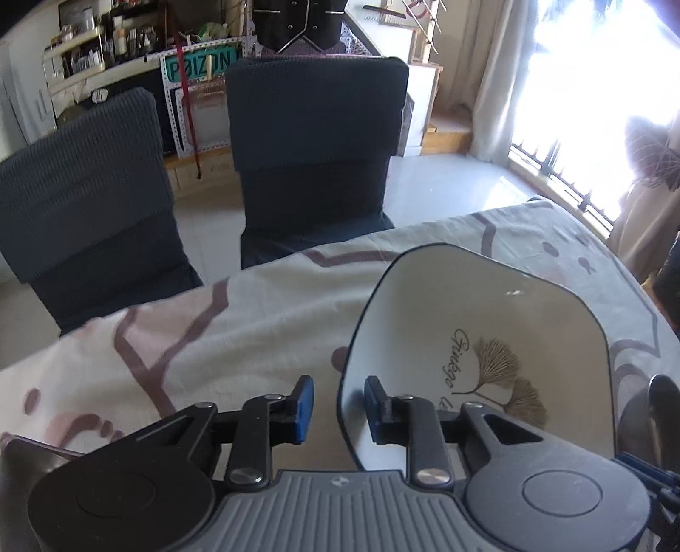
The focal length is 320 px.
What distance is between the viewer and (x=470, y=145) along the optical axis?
2.14m

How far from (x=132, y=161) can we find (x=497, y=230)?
57.9 cm

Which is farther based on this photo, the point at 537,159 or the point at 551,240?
the point at 537,159

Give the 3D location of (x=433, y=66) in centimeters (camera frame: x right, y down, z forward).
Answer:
(59.9, -153.5, 149.1)

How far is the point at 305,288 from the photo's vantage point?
0.25 metres

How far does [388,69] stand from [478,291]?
589mm

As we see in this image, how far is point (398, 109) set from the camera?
61.0 cm

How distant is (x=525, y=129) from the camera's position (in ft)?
6.48

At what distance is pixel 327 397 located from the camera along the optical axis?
19.8cm

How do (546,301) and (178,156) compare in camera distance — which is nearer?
(546,301)

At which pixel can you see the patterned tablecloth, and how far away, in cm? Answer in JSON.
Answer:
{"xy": [255, 306], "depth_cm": 23.5}

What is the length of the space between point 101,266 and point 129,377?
499mm

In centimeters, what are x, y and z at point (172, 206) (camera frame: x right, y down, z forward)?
(-33.2, -20.8, 54.8)

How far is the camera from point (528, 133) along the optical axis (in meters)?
1.97

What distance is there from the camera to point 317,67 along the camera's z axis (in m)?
0.48

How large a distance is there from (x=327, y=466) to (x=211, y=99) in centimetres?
164.2

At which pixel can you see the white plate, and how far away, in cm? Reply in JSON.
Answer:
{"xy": [480, 331], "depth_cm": 20.6}

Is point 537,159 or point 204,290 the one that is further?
point 537,159

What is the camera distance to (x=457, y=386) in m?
0.20
